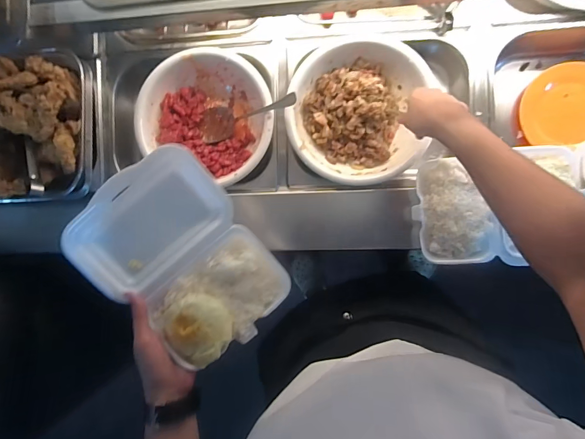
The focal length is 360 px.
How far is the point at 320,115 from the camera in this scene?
2.149 ft

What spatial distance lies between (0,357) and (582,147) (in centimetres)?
99.8

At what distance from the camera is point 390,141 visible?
681mm

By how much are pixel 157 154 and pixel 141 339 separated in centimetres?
21.1

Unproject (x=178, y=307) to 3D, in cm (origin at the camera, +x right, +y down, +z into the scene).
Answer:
(-13.4, 10.3, 40.6)

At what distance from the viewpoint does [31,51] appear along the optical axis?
585mm

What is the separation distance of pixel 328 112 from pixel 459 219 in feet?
0.933

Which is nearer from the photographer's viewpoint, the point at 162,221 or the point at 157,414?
the point at 157,414

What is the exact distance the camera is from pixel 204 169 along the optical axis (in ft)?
1.340

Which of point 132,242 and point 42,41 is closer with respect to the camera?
point 132,242

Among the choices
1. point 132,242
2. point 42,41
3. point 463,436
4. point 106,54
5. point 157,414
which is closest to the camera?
point 463,436

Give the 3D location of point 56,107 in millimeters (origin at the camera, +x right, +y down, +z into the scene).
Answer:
(-389, -183, 557)

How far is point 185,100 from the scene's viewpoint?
0.680 metres

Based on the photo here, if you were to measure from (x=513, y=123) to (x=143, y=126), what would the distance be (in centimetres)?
67.4

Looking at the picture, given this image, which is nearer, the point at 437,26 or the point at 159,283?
the point at 159,283

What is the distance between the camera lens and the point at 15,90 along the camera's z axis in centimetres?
56.2

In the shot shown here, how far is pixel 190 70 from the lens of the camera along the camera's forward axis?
66.7 centimetres

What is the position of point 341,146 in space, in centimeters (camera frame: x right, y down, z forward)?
(8.7, -13.4, 67.0)

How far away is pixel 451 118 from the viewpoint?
1.487 feet

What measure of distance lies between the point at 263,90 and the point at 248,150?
11.5cm

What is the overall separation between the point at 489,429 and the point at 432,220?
40.3cm

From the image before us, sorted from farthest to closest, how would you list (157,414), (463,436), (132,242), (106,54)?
(106,54), (132,242), (157,414), (463,436)

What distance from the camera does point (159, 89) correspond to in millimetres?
650
